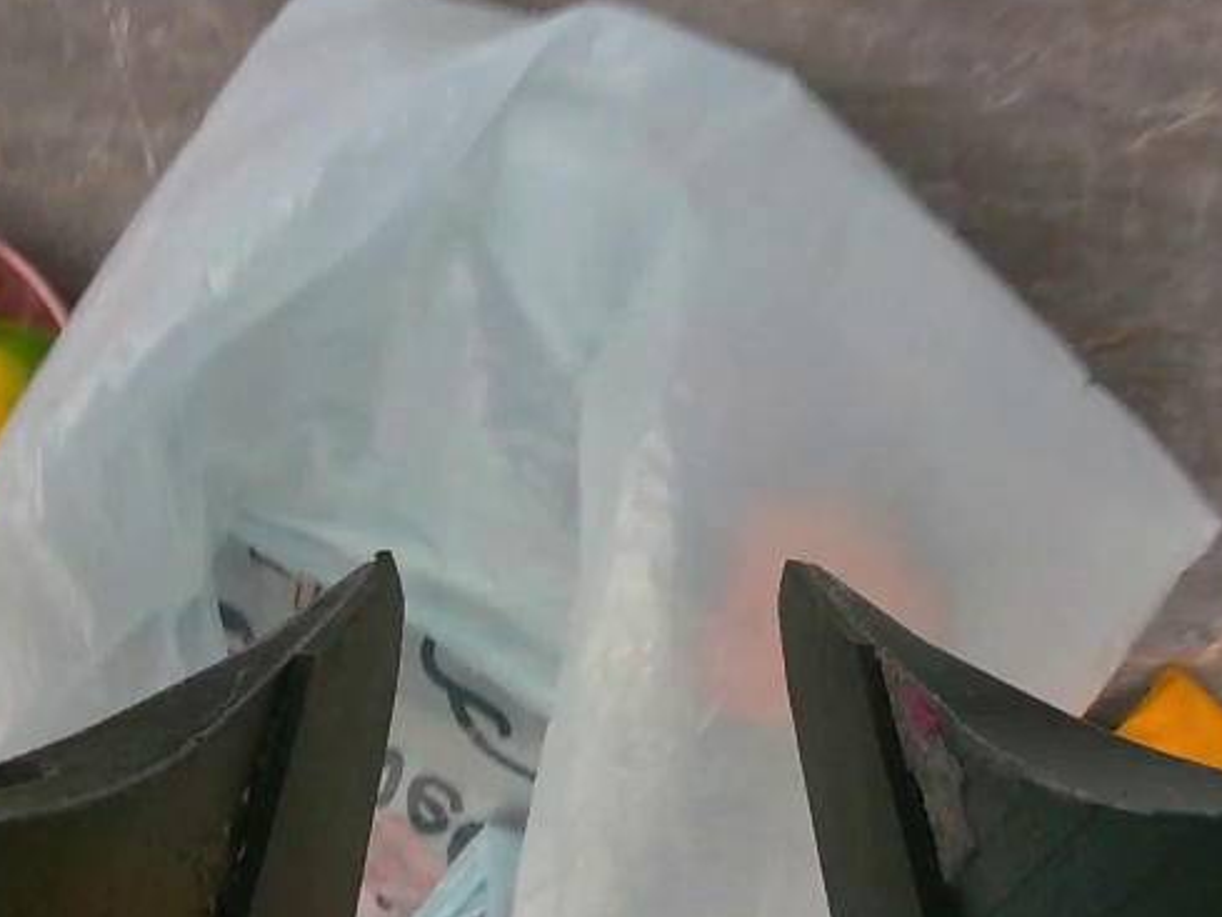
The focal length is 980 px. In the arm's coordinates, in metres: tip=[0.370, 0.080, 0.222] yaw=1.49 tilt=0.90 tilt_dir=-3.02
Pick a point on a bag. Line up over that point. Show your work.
Bag: at (543, 308)
Spot straight below the gripper: (683, 538)
Gap right in the image ≈ -0.043 m
Gap up in the image ≈ 0.061 m
Image right, in the arm's axes = (cos(yaw), sin(yaw)) = (cos(1.49), sin(1.49)) = (0.081, 0.997)
Image up, in the arm's axes = (-sin(yaw), cos(yaw)) = (-0.997, 0.081)
Move = gap right × image right + gap up × image up = -0.043 × (0.081, 0.997) + 0.061 × (-0.997, 0.081) = (-0.064, -0.038) m
Goal = tip + move = (0.370, 0.080) + (-0.064, -0.038) = (0.306, 0.042) m
Distance to move = √((-0.064)² + (-0.038)²) = 0.074 m
Lined up already (within 0.02 m)? 0.074 ≥ 0.02, so no
